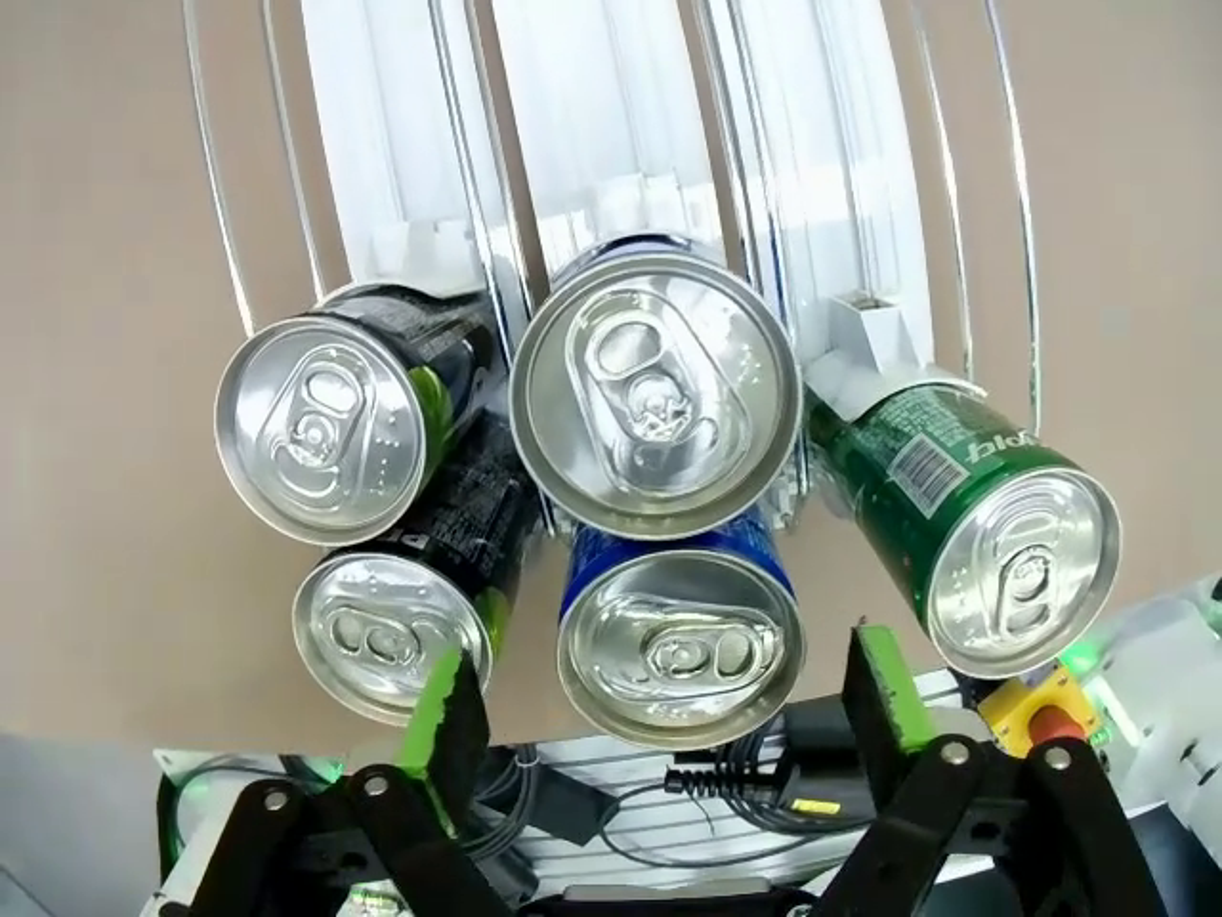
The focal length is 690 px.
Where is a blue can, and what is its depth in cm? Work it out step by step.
Pixel: (680, 650)
Edges: (557, 647), (798, 620)
Span in the image = sqrt((798 - 557)^2 + (647 - 620)^2) = 243 px
Real span ≈ 4.9 cm
Depth = focal length * real span / span in the image = 690 * 4.9 / 243 = 13.9 cm
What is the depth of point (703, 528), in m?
0.126
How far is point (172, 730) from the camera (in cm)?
34.7
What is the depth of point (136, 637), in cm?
32.3
